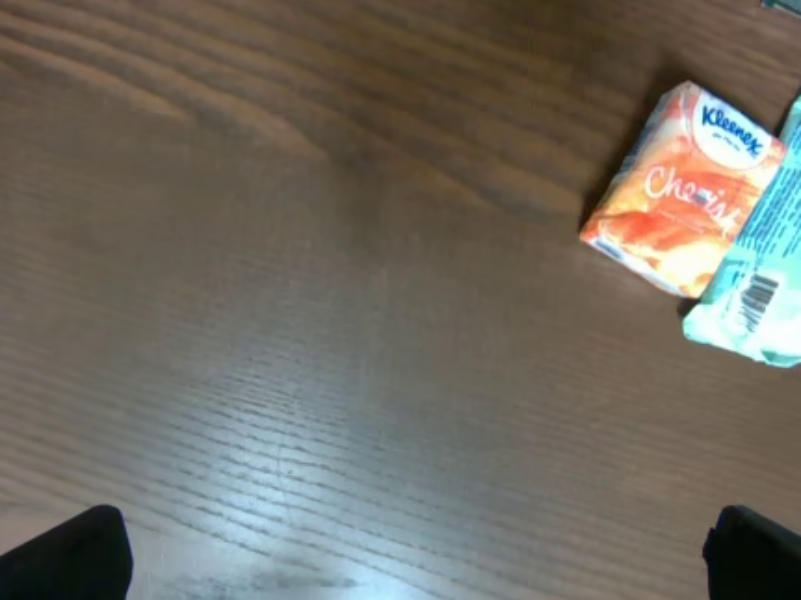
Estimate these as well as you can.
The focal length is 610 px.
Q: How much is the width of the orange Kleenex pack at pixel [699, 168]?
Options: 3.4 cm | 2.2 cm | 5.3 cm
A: 5.3 cm
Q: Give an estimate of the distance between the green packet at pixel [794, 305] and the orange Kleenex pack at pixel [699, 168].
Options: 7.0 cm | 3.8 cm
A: 7.0 cm
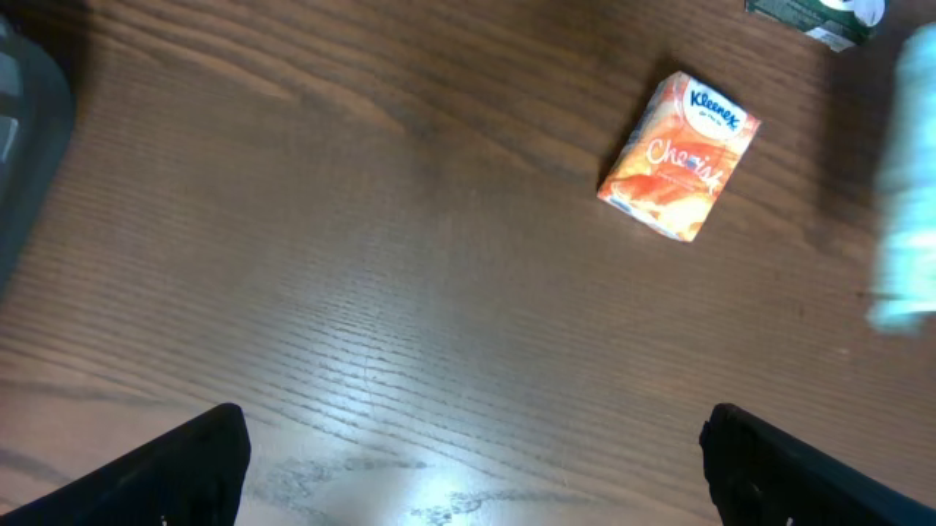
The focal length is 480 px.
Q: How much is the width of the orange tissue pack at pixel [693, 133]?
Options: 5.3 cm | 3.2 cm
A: 5.3 cm
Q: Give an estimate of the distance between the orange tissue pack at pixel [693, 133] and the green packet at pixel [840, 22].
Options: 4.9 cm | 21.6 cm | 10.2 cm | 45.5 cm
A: 10.2 cm
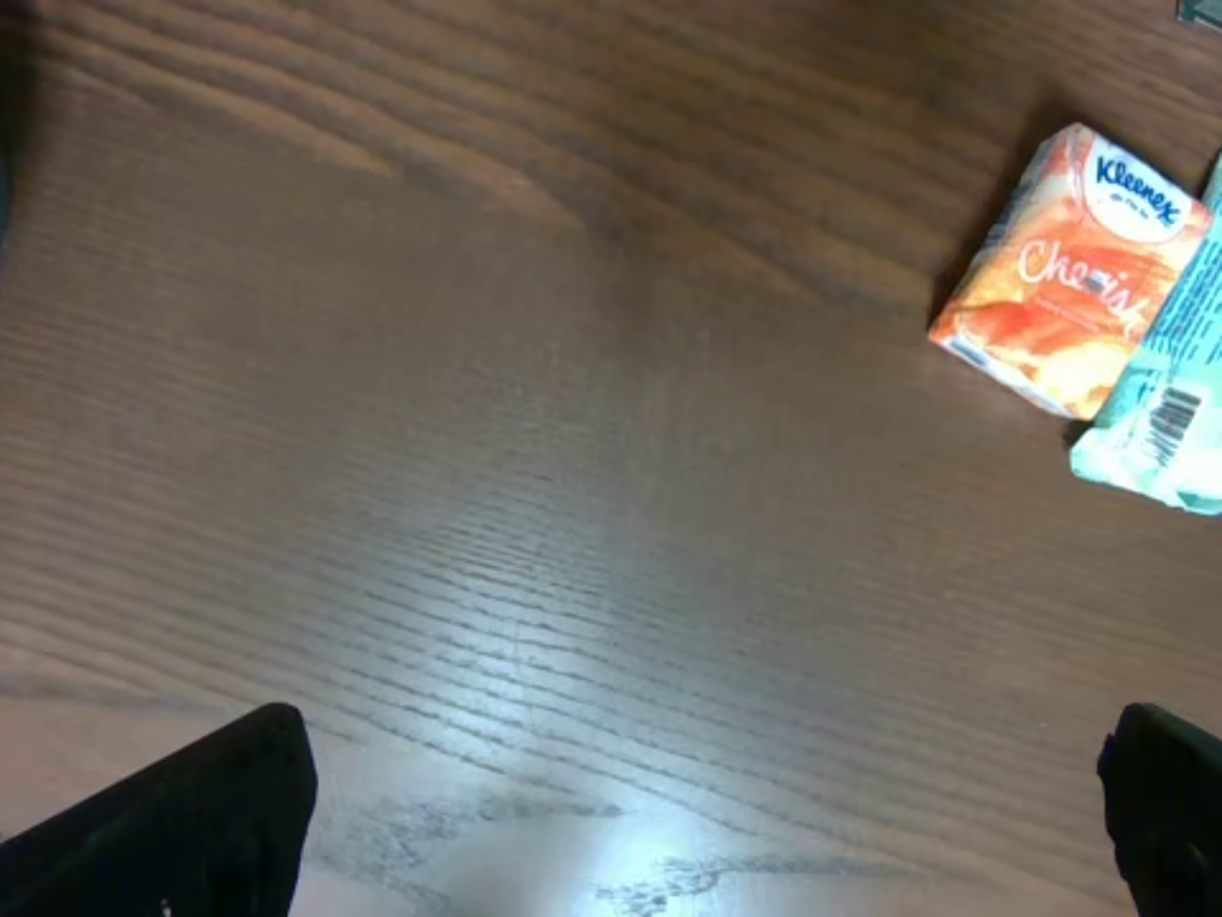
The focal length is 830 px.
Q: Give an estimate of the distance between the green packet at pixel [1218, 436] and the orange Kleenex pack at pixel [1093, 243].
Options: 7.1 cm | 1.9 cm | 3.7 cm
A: 7.1 cm
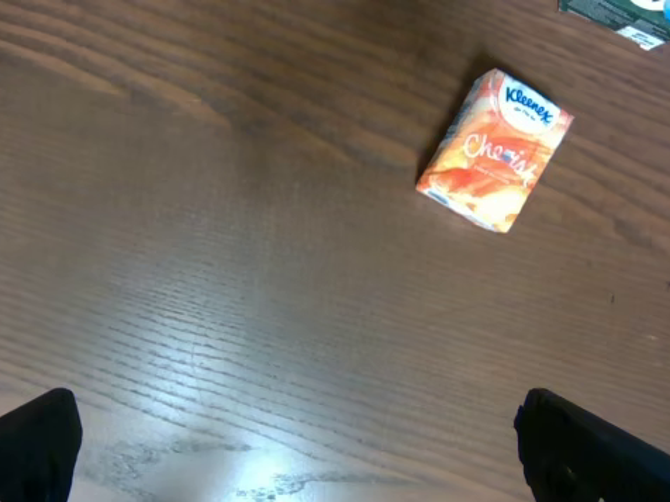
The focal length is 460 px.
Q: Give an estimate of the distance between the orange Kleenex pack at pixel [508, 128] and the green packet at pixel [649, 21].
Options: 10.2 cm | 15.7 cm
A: 10.2 cm
